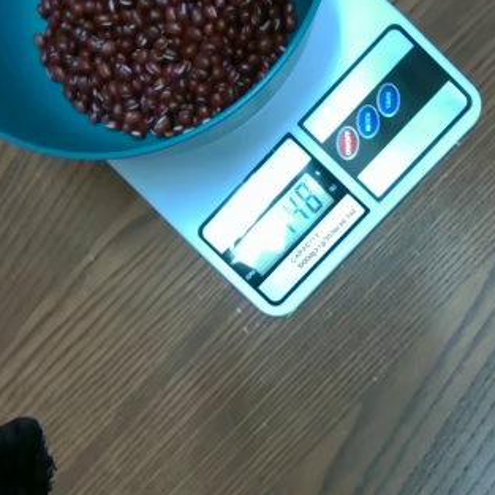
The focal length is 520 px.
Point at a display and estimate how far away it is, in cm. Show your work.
Position in the image: (304, 203)
Endpoints: (244, 263), (320, 187)
Apparent size = sqrt((320 - 244)^2 + (263 - 187)^2) = 107 px
Real size: about 5.3 cm
Depth = focal length * real size / apparent size = 520 * 5.3 / 107 = 25.8 cm
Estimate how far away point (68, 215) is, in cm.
28.4
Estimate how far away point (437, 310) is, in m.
0.264
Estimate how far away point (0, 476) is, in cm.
8.1
